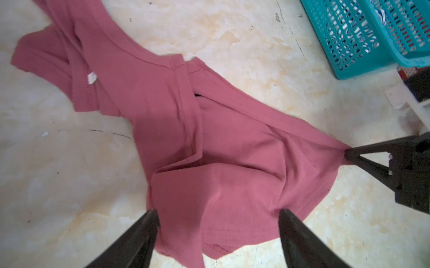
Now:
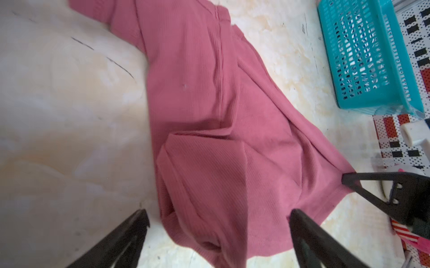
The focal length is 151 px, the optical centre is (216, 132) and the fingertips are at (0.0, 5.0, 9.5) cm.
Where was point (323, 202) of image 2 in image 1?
[318, 187]
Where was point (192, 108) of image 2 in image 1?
[168, 146]
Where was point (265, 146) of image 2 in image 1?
[242, 153]
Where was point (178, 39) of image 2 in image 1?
[143, 103]
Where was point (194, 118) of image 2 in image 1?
[172, 152]
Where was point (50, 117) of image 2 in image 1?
[91, 183]
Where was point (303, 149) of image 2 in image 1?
[284, 143]
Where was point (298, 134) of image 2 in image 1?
[276, 131]
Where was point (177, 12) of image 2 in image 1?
[137, 86]
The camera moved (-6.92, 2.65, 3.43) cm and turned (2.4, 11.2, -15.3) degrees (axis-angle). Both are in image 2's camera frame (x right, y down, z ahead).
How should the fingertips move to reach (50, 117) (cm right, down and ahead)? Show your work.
In image 1: (91, 183)
Lens distortion: small, but non-square pixels can throw off triangulation
Depth ≈ 10.1 cm
Right of the camera = (x − centre x) × depth / focal length = (50 − 216) × 10.1 / 151 = -11.1 cm
Down from the camera = (y − centre y) × depth / focal length = (117 − 132) × 10.1 / 151 = -1.0 cm
Offset = (right, down, depth) − fingertips = (-11.1, -1.0, 10.1) − (0.0, 5.0, 9.5) = (-11.1, -6.0, 0.6) cm
Between the fingers? no
